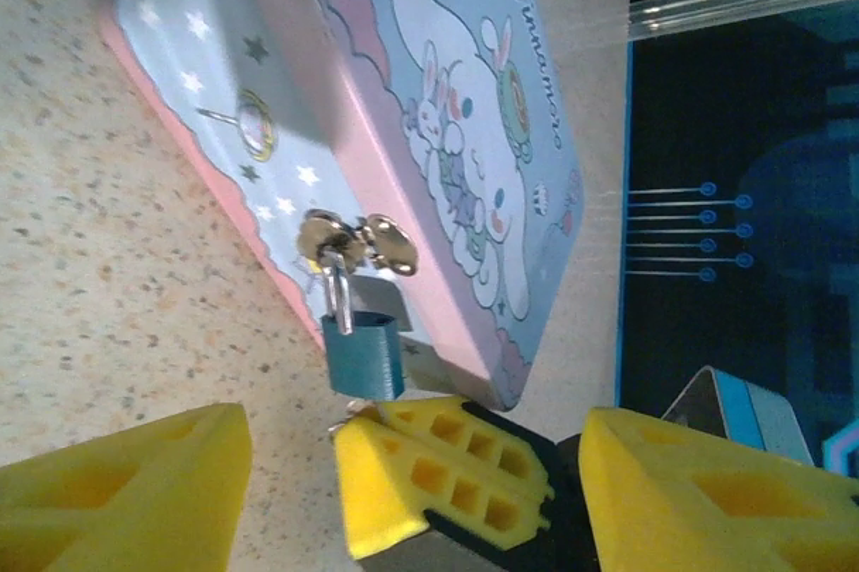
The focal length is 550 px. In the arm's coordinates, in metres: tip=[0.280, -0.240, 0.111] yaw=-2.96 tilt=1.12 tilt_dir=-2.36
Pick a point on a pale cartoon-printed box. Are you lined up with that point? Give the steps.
Pale cartoon-printed box: at (342, 57)
Spot straight below the gripper: (90, 371)
Offset right in the image ≈ 0.012 m
Offset up in the image ≈ 0.074 m
Image right, in the arm's axes = (cos(yaw), sin(yaw)) = (cos(-2.96), sin(-2.96)) = (-0.984, -0.181)
Image up, in the arm's axes = (-sin(yaw), cos(yaw)) = (0.181, -0.984)
Move = offset right × image right + offset up × image up = 0.012 × (-0.984, -0.181) + 0.074 × (0.181, -0.984) = (0.002, -0.075) m
Goal = tip + move = (0.280, -0.240) + (0.002, -0.075) = (0.282, -0.315) m
Length of the move = √(0.002² + (-0.075)²) = 0.075 m
Lined up (within 0.02 m)? 0.075 ≥ 0.02, so no
